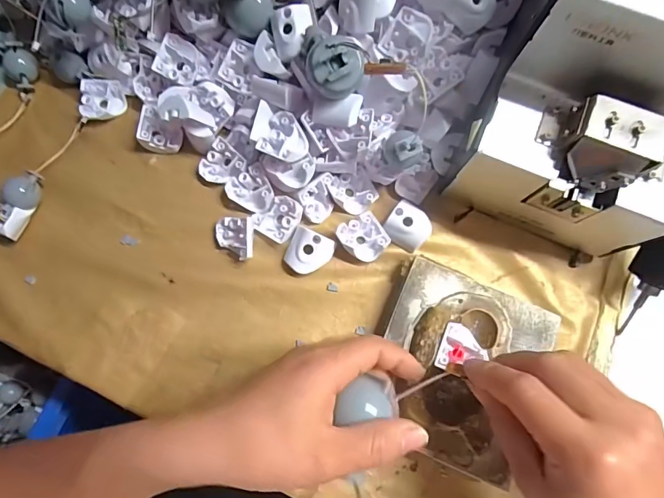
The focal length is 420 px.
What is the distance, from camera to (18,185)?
294 mm

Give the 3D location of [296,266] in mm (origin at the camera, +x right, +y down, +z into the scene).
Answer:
(-26, 12, 301)

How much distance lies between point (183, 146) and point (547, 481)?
0.314 metres

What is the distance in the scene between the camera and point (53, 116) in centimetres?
34.3

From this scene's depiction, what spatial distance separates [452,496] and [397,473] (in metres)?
0.037

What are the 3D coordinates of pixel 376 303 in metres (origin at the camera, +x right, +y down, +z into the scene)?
(0.031, 0.039, 0.309)

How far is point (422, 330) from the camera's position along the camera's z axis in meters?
0.276

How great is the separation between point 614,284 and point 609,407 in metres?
0.163

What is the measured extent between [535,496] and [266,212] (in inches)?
9.00

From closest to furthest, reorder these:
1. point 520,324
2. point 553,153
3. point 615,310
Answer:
1. point 553,153
2. point 520,324
3. point 615,310

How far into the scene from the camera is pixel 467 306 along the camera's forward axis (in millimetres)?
285

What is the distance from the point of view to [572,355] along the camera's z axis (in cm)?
21.8

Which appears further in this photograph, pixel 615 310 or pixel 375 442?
pixel 615 310

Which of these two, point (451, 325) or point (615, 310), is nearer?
point (451, 325)

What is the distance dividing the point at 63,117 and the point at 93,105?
0.040 metres

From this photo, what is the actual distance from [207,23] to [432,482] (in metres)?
0.351

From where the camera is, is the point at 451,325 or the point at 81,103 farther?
the point at 81,103

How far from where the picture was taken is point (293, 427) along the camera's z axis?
0.197m

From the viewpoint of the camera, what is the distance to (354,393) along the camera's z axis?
22.6 cm

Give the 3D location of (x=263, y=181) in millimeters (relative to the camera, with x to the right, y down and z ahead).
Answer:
(-51, -50, 310)

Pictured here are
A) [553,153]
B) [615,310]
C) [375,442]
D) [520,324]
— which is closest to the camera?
[375,442]

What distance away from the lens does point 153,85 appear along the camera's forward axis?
1.104 ft

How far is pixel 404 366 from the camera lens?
245 millimetres
